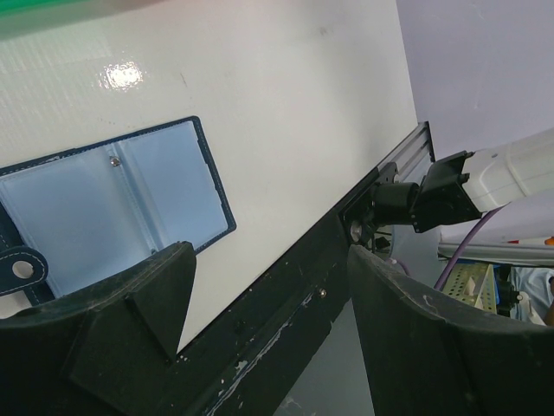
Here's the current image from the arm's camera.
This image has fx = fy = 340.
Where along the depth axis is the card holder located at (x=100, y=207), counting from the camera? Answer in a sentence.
The camera is 21.5 cm from the card holder located at (x=100, y=207).

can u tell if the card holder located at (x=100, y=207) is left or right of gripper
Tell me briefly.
Looks like left.

